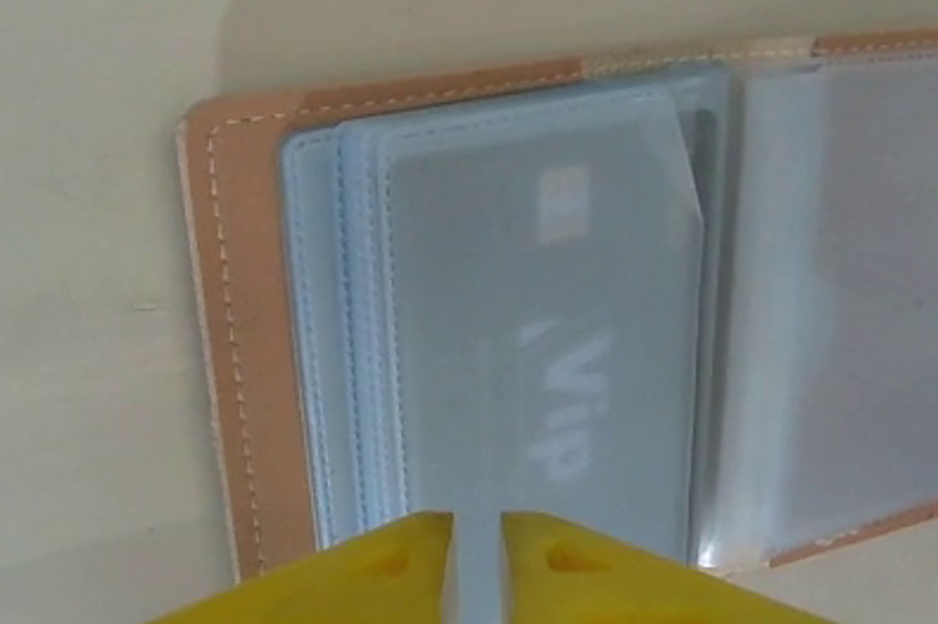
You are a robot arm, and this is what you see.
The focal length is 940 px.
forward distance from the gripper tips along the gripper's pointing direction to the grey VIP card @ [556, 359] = 4.6 cm
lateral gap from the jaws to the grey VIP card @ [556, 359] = right by 1.2 cm
